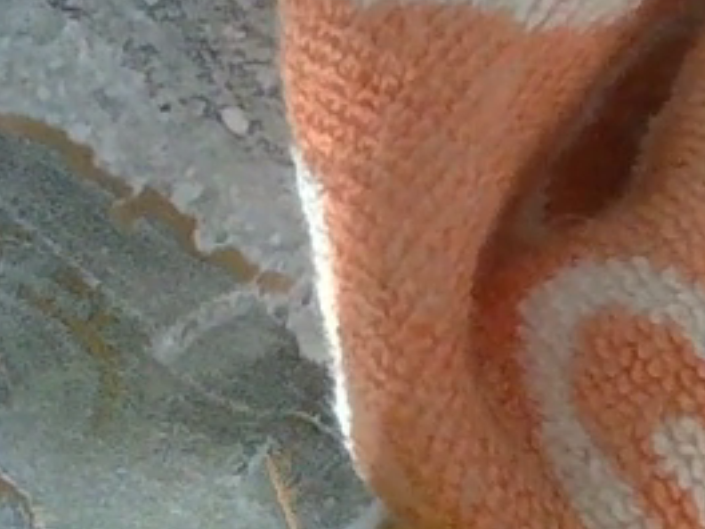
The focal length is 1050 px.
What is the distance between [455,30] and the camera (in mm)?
77

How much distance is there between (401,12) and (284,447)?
5.3 centimetres

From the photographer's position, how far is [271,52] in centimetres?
10.1

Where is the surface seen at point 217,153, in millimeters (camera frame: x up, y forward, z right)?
(11, 102, -13)

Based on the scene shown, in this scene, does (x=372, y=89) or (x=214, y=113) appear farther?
(x=214, y=113)

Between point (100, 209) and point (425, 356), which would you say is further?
point (100, 209)

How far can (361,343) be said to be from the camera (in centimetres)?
7.9

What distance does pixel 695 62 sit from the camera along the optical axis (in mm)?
85

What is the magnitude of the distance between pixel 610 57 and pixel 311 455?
53 mm

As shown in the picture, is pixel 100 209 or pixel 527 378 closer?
pixel 527 378

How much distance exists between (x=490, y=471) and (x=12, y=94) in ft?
0.180

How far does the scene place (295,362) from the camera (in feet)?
0.360

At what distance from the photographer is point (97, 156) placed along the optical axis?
99mm

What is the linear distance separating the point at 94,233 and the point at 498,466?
0.046 metres

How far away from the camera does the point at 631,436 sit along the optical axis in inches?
3.03

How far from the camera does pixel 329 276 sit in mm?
80

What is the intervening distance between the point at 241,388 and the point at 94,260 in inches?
0.80

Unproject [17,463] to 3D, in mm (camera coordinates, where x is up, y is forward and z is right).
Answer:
(-20, 105, -34)

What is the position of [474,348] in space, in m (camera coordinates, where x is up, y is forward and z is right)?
(-0.006, 0.080, 0.009)

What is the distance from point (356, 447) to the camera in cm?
8.2
